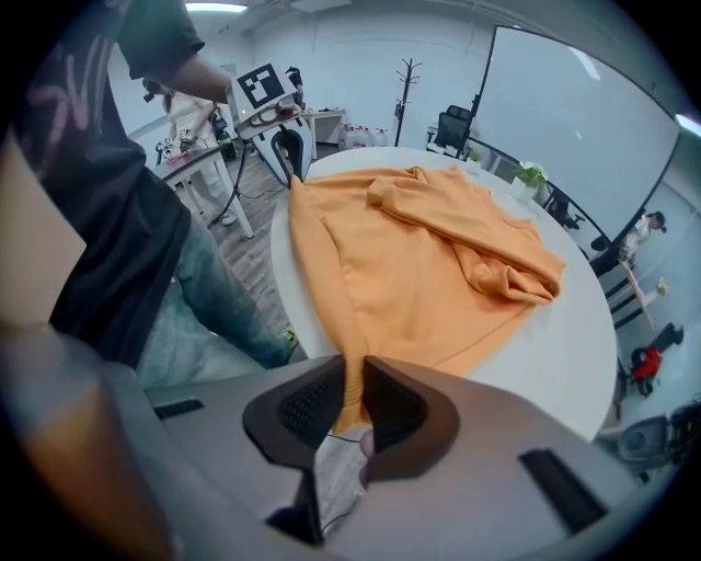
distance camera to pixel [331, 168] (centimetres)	36
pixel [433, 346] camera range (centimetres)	13
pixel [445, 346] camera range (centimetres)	13
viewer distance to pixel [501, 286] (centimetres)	14
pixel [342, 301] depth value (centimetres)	14
